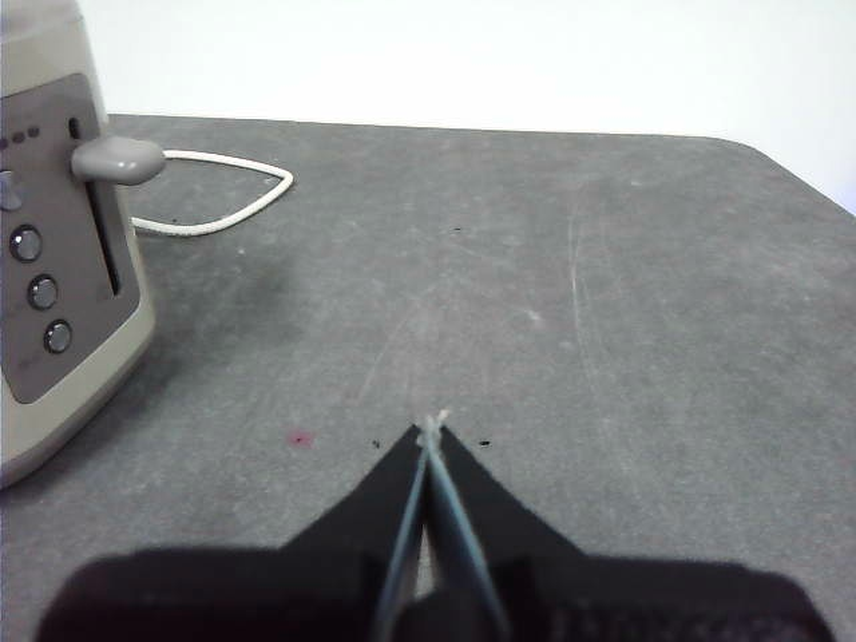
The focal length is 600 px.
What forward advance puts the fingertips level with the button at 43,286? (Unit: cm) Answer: Looks like 10.4 centimeters.
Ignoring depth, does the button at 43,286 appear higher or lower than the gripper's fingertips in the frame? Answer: In the frame, the button at 43,286 appears higher than the gripper's fingertips.
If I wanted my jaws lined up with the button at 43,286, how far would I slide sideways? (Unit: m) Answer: My estimate is 0.150 meters left.
